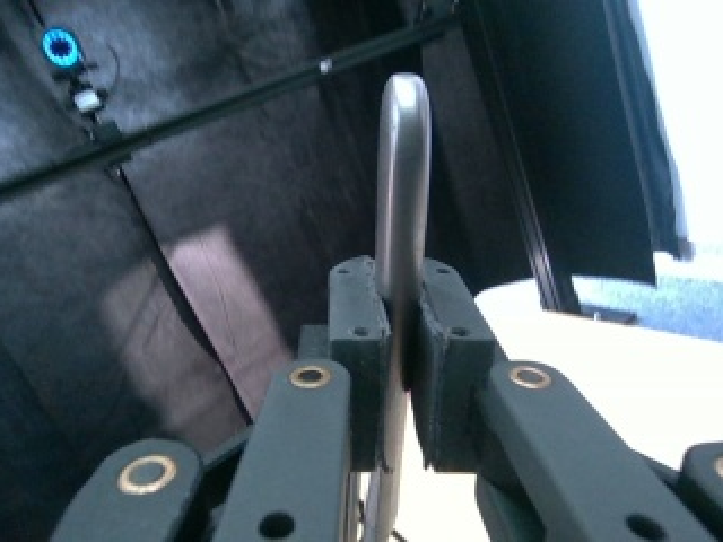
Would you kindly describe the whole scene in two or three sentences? A dark grey two-jawed gripper holds a smooth, rounded silver metal bar upright. Behind it are dark fabric-like backdrops, a dark horizontal pole and a device with a glowing blue ring at the upper left. A bright, pale surface is visible at the lower right.
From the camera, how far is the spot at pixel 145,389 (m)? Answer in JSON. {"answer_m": 1.161}
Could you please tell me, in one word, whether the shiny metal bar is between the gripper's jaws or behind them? Between
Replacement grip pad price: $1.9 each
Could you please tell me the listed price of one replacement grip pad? The listed price of one replacement grip pad is $1.9.
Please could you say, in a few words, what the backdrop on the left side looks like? Dark, fabric-like hanging panels
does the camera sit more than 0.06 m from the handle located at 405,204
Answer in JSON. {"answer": true}
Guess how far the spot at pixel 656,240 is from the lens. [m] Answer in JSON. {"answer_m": 1.894}
